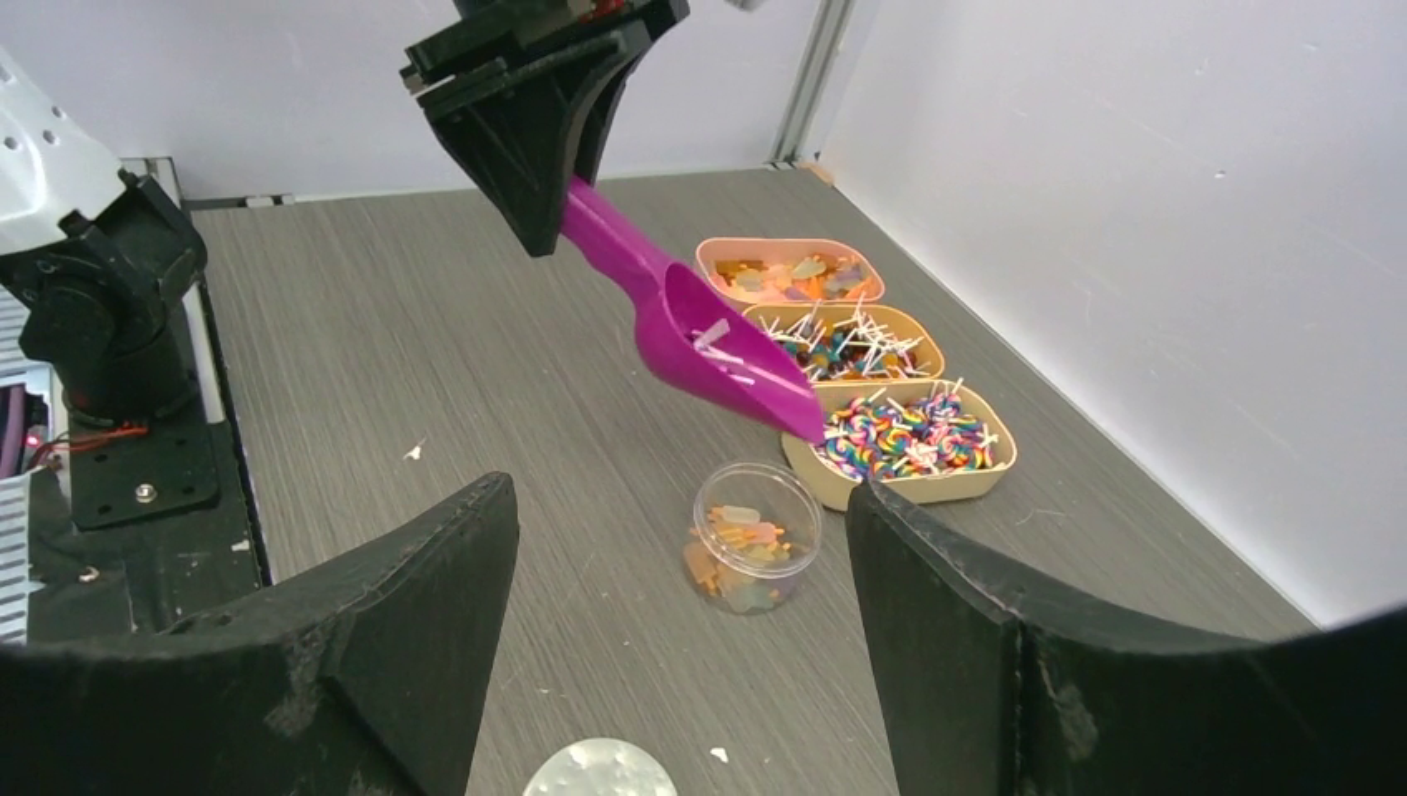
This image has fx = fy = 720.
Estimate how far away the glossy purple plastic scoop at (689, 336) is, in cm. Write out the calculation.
Real size ≈ 16.0 cm
Edge pixels: (562, 226), (813, 443)
Size in pixels = √((813 − 562)² + (443 − 226)²) = 332 px
Depth = focal length × real size / size in pixels = 720 × 16.0 / 332 = 34.7 cm
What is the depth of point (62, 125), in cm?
35.1
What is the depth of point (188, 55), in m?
0.60
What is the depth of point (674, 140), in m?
0.91
